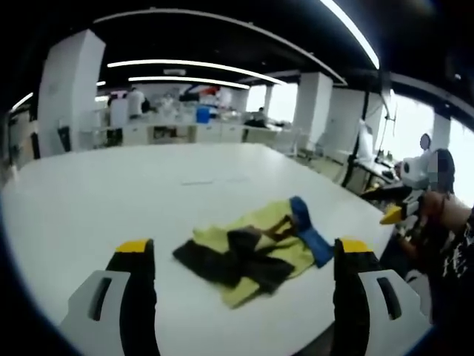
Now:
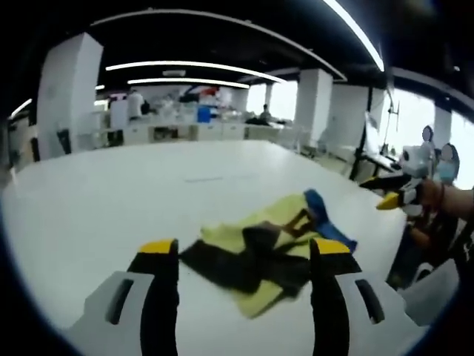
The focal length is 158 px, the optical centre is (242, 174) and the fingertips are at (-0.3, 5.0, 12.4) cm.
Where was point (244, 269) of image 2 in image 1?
[226, 268]
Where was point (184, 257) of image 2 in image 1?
[178, 255]
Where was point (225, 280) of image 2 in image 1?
[211, 276]
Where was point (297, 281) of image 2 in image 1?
[275, 280]
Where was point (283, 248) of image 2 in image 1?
[264, 251]
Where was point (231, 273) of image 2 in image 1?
[216, 270]
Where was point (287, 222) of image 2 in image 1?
[270, 227]
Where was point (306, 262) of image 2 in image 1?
[285, 263]
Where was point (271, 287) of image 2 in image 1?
[249, 284]
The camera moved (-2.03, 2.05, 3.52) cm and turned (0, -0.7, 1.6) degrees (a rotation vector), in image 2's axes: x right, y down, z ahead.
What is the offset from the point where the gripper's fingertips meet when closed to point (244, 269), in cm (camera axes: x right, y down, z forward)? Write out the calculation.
Match in image 1: (226, 268)
Lens distortion: too large to triangulate
Depth by eye ≈ 20.2 cm
Right of the camera ≈ 0.3 cm
Down from the camera ≈ 14.0 cm
From the fingertips = (right, down, depth) − fingertips = (0.3, 14.0, 20.2) − (-0.3, 5.0, 12.4) = (0.6, 9.0, 7.8) cm
Between the fingers? no
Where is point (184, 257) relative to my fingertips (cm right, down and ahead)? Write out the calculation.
Match in image 1: (178, 255)
Lens distortion: too large to triangulate
Depth by eye ≈ 22.0 cm
Right of the camera ≈ -9.5 cm
Down from the camera ≈ 13.7 cm
From the fingertips = (right, down, depth) − fingertips = (-9.5, 13.7, 22.0) − (-0.3, 5.0, 12.4) = (-9.2, 8.7, 9.6) cm
Between the fingers? no
